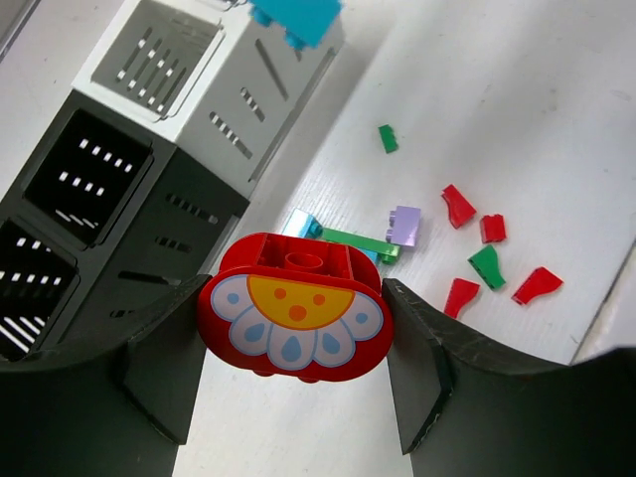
**Question:** If you measured straight from the black bins at <90, 190> to the spot at <43, 276> with a ruler, what would you get? Use mm. Roughly is fine.
**Answer:** about 83mm

**Question:** Which is more close to camera, the spot at <317, 306> or the black bins at <90, 190>?
**Answer:** the spot at <317, 306>

**Question:** Is it the spot at <43, 276> or the spot at <440, 345> that's closer to the camera?
**Answer:** the spot at <440, 345>

**Question:** Please give distance of the spot at <369, 232> from the spot at <440, 345>. Use mm. Roughly is fine.
**Answer:** about 268mm

**Question:** Report the depth value at the spot at <538, 204>. Use mm. Roughly is fine.
**Answer:** about 322mm

**Question:** the depth at the spot at <416, 192>? Use mm. Roughly is fine.
**Answer:** about 345mm

**Question:** Tell me the distance from the camera to the spot at <369, 232>. Use mm. Roughly is fine.
**Answer:** about 348mm

